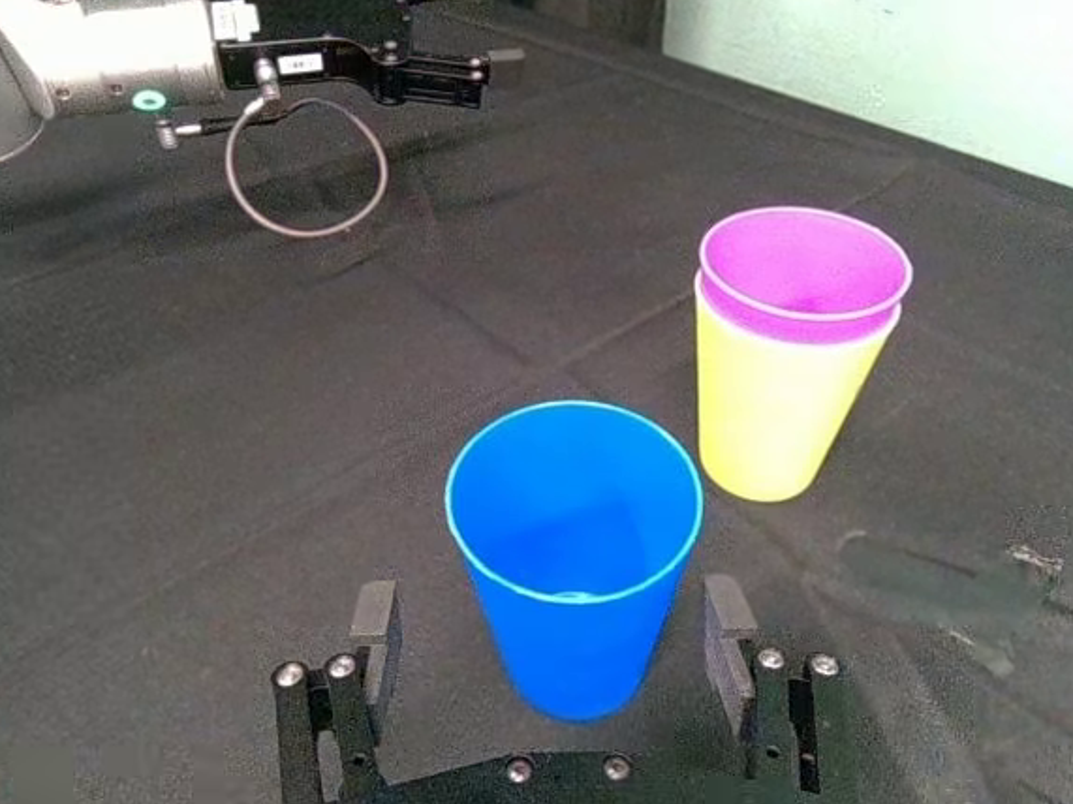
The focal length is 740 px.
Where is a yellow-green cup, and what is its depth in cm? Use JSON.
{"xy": [775, 417], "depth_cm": 24.5}
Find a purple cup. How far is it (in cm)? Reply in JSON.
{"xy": [805, 271], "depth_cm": 26.5}
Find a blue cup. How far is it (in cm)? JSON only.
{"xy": [574, 545], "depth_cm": 24.0}
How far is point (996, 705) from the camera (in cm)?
21.7
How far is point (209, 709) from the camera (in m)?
0.232
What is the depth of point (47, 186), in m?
0.532
